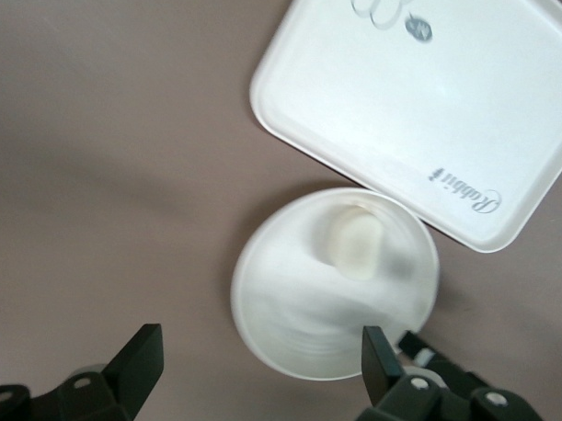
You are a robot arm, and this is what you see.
camera to the spot at pixel (487, 132) distance pls
Options: 14 centimeters | 22 centimeters | 52 centimeters | 34 centimeters
34 centimeters
distance camera the spot at pixel (490, 354)
Options: 41 centimeters | 84 centimeters
41 centimeters
What's the length of the vector from the spot at pixel (155, 351) to the spot at pixel (490, 354)?
Options: 42 centimeters | 26 centimeters
42 centimeters
The spot at pixel (194, 199) and the spot at pixel (487, 132): distance?
Options: 58 centimeters | 28 centimeters | 40 centimeters | 82 centimeters
28 centimeters
Find the distance between the spot at pixel (229, 109) and the camera.
Options: 30 centimeters | 15 centimeters
30 centimeters
Find the depth of the spot at pixel (194, 199).
Options: 54 centimeters | 31 centimeters
31 centimeters
the spot at pixel (155, 351) or the spot at pixel (334, 167) nearer to camera
Options: the spot at pixel (334, 167) | the spot at pixel (155, 351)
the spot at pixel (155, 351)
Looking at this photo, what's the depth of the spot at pixel (166, 396)?
Options: 76 centimeters | 36 centimeters
36 centimeters
